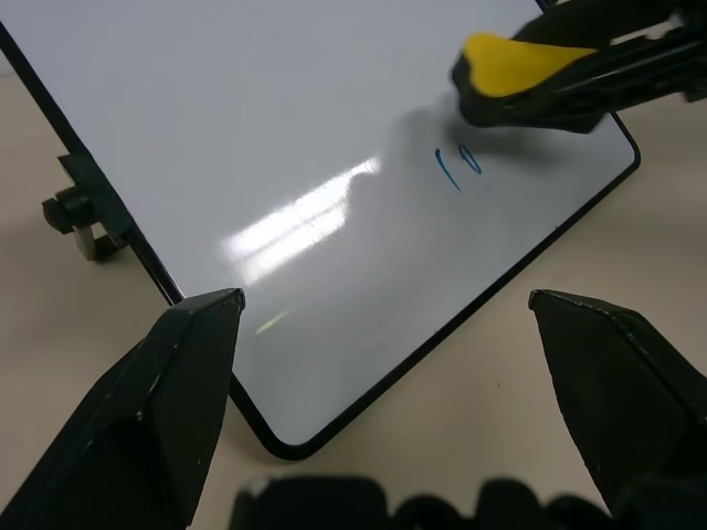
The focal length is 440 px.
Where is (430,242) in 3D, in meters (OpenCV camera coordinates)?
(0.034, -0.011, 0.194)

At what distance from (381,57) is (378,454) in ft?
0.579

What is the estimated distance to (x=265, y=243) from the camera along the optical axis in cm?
16.6

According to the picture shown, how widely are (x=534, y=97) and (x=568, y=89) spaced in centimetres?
1.2

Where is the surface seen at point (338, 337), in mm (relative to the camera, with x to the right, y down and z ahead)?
(-5, 27, 167)

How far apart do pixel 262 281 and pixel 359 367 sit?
49 millimetres

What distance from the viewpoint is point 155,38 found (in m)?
0.169

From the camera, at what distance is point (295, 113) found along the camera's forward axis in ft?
0.606

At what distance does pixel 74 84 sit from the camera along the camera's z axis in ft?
0.507

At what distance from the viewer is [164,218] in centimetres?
15.5

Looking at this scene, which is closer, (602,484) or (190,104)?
(602,484)

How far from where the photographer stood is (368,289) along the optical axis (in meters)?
0.177

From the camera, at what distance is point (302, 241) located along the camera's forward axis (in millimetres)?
171

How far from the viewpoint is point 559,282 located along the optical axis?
0.209m

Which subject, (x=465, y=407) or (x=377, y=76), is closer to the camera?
(x=465, y=407)

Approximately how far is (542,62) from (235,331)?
0.161 metres

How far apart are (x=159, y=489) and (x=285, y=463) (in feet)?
0.326

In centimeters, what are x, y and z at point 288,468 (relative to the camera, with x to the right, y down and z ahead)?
(-2.3, 7.2, 15.5)

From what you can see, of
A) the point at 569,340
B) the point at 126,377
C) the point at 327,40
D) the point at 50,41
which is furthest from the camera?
the point at 327,40

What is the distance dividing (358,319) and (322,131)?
0.081 m

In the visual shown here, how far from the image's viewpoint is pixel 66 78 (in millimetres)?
154

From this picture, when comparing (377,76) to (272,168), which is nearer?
(272,168)

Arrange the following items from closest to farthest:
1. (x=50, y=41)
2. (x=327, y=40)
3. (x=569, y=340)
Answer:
(x=569, y=340) → (x=50, y=41) → (x=327, y=40)
